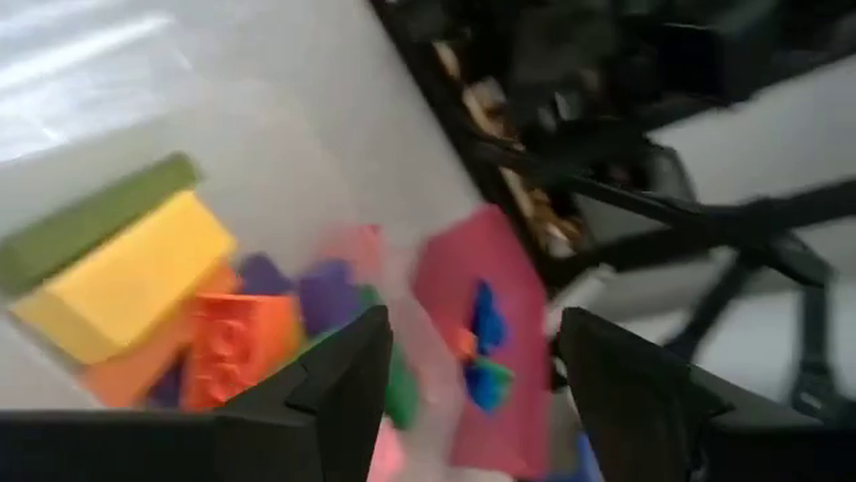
- Could a parallel gripper set to 7 centimeters close around the yellow bar at (96,307)?
- yes
- Measure the yellow bar at (96,307) to the green block at (43,248), straight line. In cm, please.
- Just about 2.4 centimeters.
- Figure out whether the yellow bar at (96,307) or the orange block at (248,339) is nearer the camera.
- The yellow bar is closer to the camera.
- The green block at (43,248) — depth (cm)?
- It's 13.2 centimeters away.
